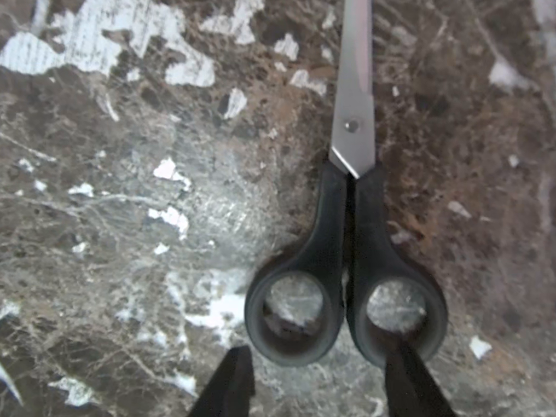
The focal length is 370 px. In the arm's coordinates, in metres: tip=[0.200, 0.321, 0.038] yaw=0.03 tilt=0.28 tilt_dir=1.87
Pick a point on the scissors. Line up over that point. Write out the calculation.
Scissors: pixel (346, 248)
Going straight down, the gripper lands at: (318, 312)
Offset right in the picture ≈ 0.009 m
Offset up in the picture ≈ 0.020 m
Picture right, in the arm's axes = (cos(yaw), sin(yaw)) = (cos(0.03), sin(0.03)) = (1.000, 0.030)
Picture up, in the arm's axes = (-sin(yaw), cos(yaw)) = (-0.030, 1.000)
Move = offset right × picture right + offset up × picture up = 0.009 × (1.000, 0.030) + 0.020 × (-0.030, 1.000) = (0.008, 0.020) m
Goal = tip + move = (0.200, 0.321) + (0.008, 0.020) = (0.208, 0.341) m
Length of the move = √(0.008² + 0.020²) = 0.022 m
Lined up before the move (within 0.02 m)? 0.022 ≥ 0.02, so no
